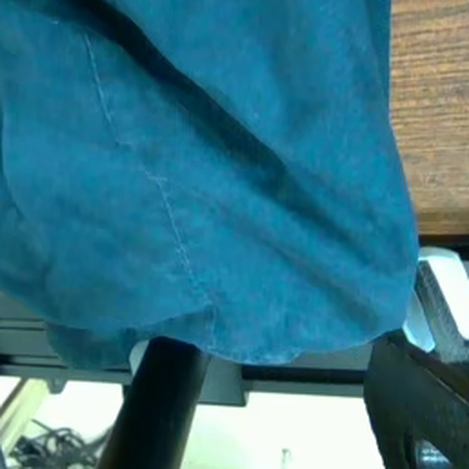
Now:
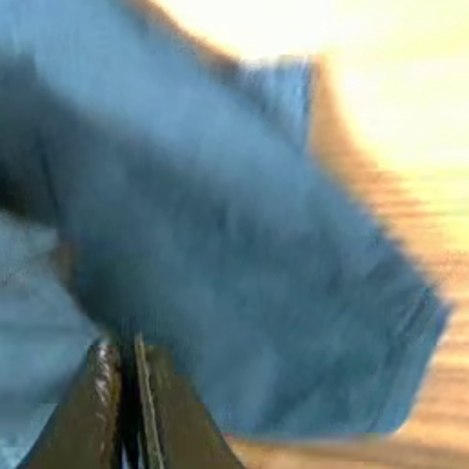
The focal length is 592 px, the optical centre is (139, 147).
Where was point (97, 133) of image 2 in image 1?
out of view
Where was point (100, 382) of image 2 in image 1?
on the gripper
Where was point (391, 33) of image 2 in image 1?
out of view
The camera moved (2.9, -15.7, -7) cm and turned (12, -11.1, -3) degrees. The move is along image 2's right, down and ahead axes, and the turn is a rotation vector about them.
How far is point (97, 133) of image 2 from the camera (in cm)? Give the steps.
In image 1: out of view, so can't triangulate
Estimated depth ~ 27.2 cm
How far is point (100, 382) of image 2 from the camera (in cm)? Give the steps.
In image 1: it moves with the camera, so can't triangulate
Estimated depth ~ 7.5 cm
